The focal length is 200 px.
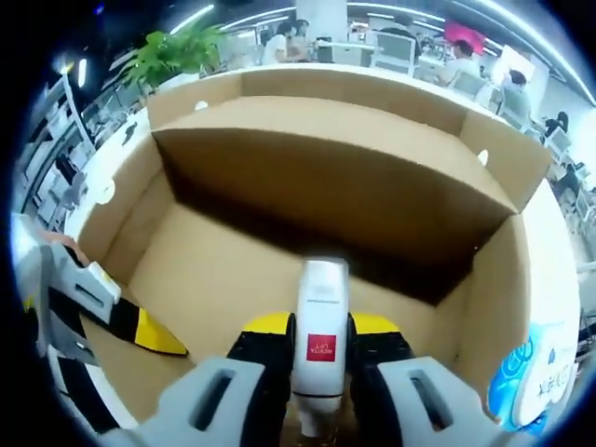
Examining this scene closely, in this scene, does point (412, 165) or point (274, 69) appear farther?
point (274, 69)

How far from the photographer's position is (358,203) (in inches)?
4.53

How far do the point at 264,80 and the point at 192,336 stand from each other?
0.33 meters

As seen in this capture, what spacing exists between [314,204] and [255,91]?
9.30 inches

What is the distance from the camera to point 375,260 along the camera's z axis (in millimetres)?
153

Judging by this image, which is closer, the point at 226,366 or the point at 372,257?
the point at 226,366

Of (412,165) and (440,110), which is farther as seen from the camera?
(440,110)

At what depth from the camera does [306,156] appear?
10.3 cm

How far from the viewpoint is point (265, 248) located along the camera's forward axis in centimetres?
16.6

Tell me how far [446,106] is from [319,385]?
0.28 meters

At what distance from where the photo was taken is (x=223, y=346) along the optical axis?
4.81 inches

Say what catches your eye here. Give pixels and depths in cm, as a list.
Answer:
- shoe box [307,158]: 10.4 cm

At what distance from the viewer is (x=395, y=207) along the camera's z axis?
0.10 m

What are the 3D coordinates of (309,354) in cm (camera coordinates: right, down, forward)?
(0.0, 6.8, 8.9)

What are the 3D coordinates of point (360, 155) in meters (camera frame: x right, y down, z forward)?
(0.025, -0.035, 0.088)

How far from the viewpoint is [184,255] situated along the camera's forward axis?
0.17 metres

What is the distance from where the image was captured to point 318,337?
0.310 feet

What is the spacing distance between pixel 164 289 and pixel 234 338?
93 millimetres
